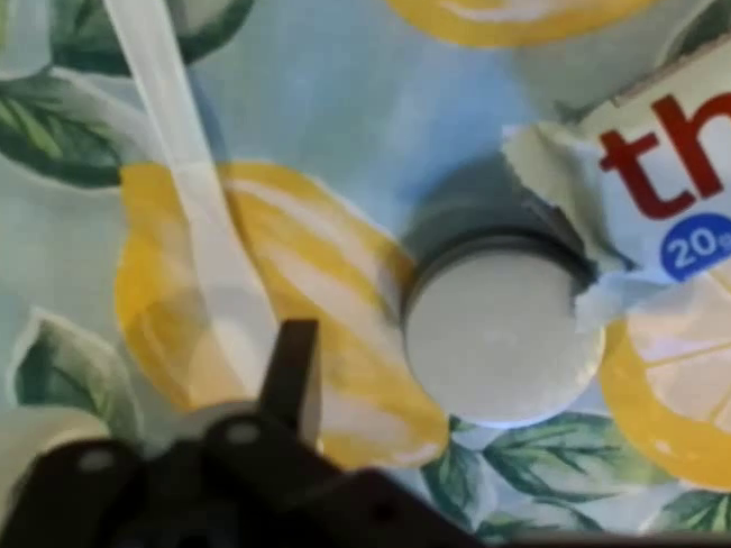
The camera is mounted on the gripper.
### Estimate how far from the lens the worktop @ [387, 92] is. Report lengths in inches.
I'd say 6.5in.

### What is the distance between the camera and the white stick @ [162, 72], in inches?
It's 6.6in away.

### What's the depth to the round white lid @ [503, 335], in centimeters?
Approximately 17.6cm.

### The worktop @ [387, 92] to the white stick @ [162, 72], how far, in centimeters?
Around 4.6cm.

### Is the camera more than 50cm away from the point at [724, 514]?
no

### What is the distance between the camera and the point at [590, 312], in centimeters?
About 16.4cm from the camera.

